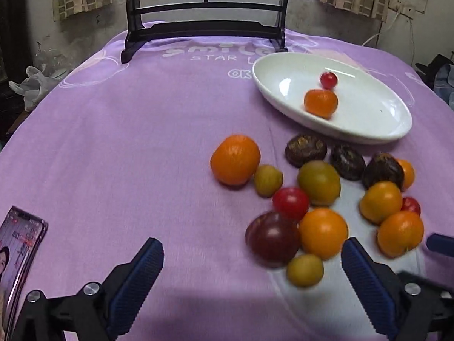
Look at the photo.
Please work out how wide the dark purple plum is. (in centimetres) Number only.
3.8

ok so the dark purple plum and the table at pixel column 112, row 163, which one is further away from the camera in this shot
table

